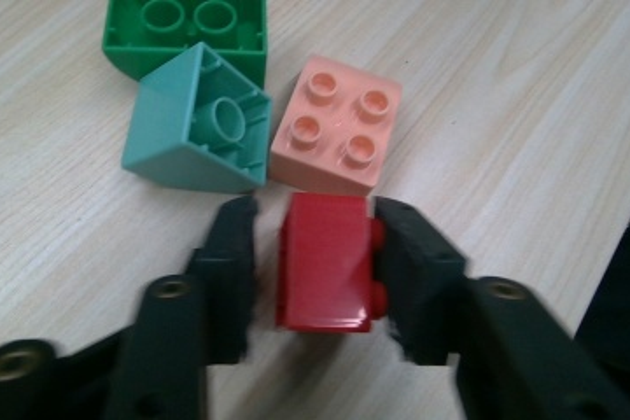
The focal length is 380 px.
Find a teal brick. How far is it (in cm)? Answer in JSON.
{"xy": [198, 135], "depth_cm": 10.4}
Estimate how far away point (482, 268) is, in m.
0.12
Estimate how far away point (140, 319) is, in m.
0.06
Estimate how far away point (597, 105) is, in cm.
14.7
